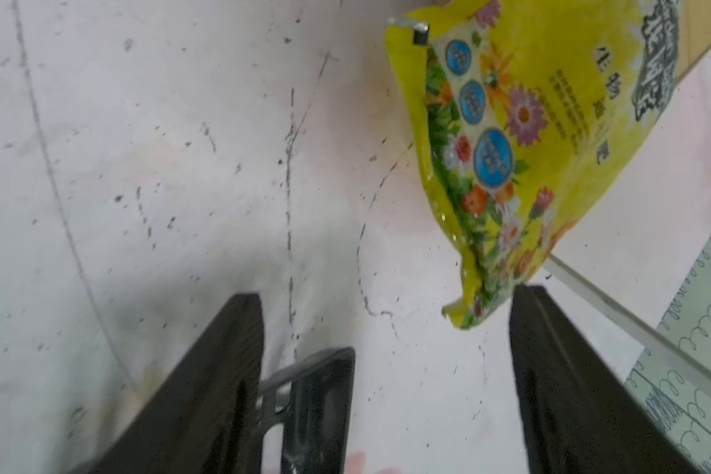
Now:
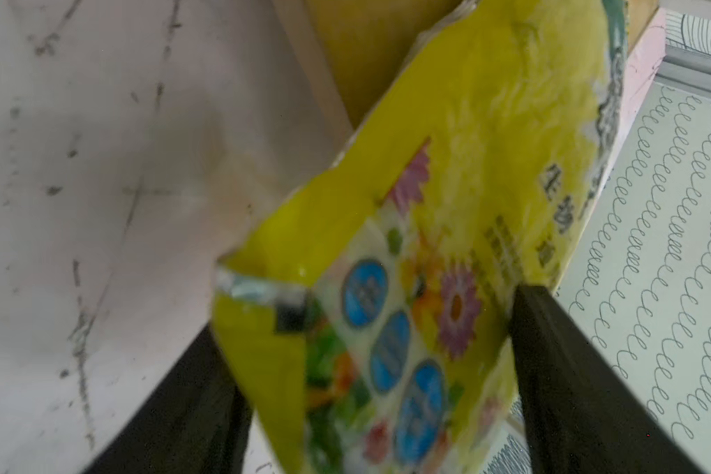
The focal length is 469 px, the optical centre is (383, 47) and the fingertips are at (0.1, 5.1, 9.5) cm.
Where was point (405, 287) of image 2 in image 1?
[482, 72]
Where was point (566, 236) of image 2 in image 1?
[615, 102]
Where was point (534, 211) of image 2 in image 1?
[588, 76]
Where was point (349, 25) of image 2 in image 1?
out of view
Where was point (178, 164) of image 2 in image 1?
[349, 44]
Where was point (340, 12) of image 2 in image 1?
out of view
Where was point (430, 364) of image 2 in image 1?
[501, 134]
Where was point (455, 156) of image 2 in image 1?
[519, 13]
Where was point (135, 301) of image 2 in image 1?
[318, 130]
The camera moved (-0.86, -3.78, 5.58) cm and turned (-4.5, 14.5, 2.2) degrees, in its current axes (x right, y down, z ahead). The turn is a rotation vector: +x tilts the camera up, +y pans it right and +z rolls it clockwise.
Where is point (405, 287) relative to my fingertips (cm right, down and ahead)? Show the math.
Same point in image 1: (482, 72)
Lens distortion: small
With the camera's turn undone = (482, 72) rotated by (4.5, -14.5, -2.2) degrees = (362, 33)
Parallax in y = 33 − 287 = -254 px
Pixels from centre = 33 − 47 = -14 px
Depth = (focal length × move down − pixels from centre × move ahead) ÷ parallax = (469 × (-3.78) − (-14) × 5.58) ÷ (-254) = (-1772.82 − (-78.12)) ÷ (-254) = -1694.7 ÷ (-254) = 6.7 cm
Right of the camera ≈ 0.3 cm
Down from the camera ≈ 3.2 cm
Offset = (right, down, depth) − fingertips = (0.3, 3.2, 6.7) − (0.1, 5.1, 9.5) = (0.2, -1.9, -2.8) cm
Between the fingers? no
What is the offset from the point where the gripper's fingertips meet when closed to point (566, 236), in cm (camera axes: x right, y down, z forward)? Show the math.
Same point in image 1: (615, 102)
Lens distortion: small
With the camera's turn undone = (615, 102) rotated by (4.5, -14.5, -2.2) degrees = (481, 56)
Parallax in y = 56 − 236 = -180 px
Pixels from centre = 56 − 47 = 9 px
Depth = (focal length × move down − pixels from centre × move ahead) ÷ parallax = (469 × (-3.78) − 9 × 5.58) ÷ (-180) = (-1772.82 − 50.22) ÷ (-180) = -1823.04 ÷ (-180) = 10.1 cm
Right of the camera ≈ 4.0 cm
Down from the camera ≈ 3.8 cm
Offset = (right, down, depth) − fingertips = (4.0, 3.8, 10.1) − (0.1, 5.1, 9.5) = (3.9, -1.3, 0.6) cm
Between the fingers? maybe
